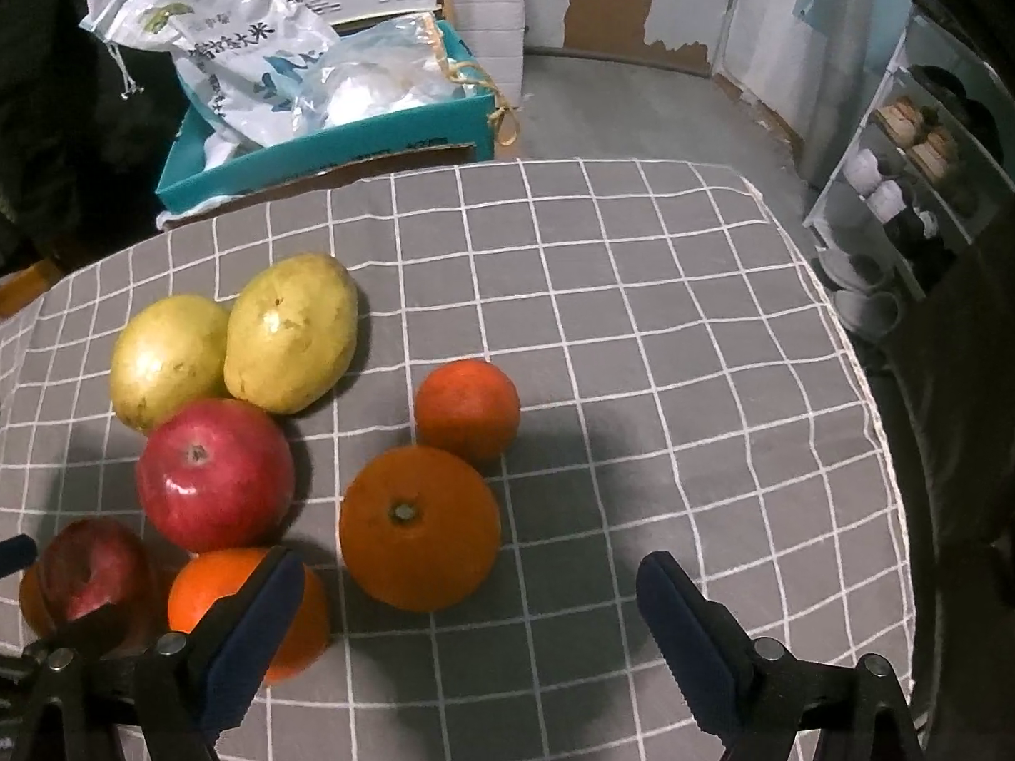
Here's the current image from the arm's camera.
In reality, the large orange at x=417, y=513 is 2 inches wide.
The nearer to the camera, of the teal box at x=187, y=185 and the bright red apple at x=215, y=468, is the bright red apple.
